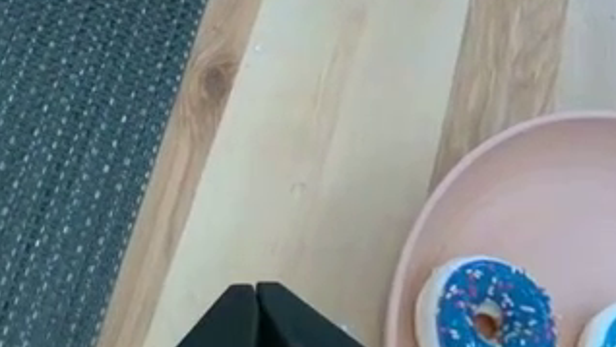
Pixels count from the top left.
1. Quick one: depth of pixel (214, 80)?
9.7in
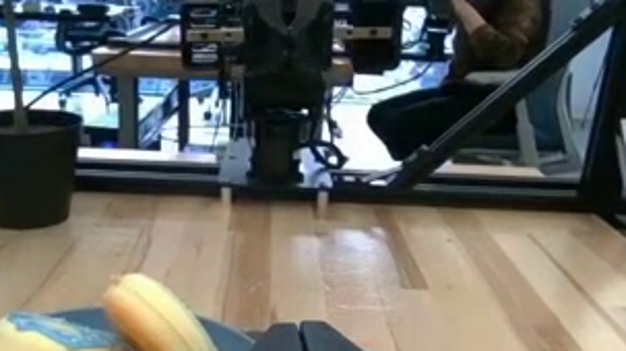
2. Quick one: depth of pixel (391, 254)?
24.5in
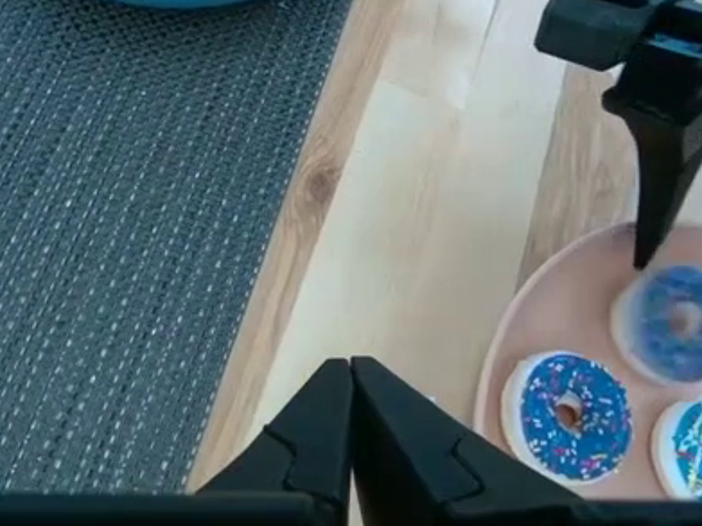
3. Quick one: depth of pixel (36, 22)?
9.7in
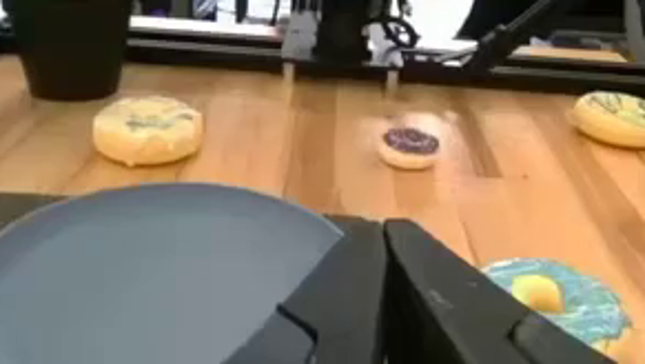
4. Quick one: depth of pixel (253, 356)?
2.6in
